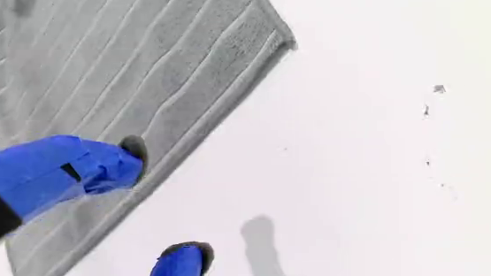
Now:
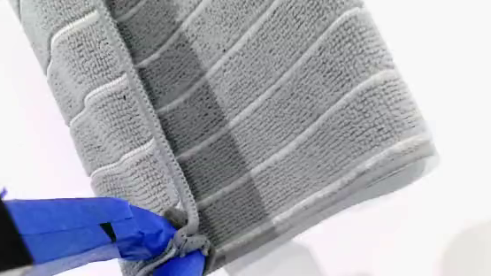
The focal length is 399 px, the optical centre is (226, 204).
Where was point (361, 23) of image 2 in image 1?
out of view
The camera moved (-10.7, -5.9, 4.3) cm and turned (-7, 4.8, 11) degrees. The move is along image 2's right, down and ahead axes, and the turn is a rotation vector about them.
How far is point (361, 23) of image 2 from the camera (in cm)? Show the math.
In image 1: out of view, so can't triangulate
Depth by eye ≈ 12.8 cm
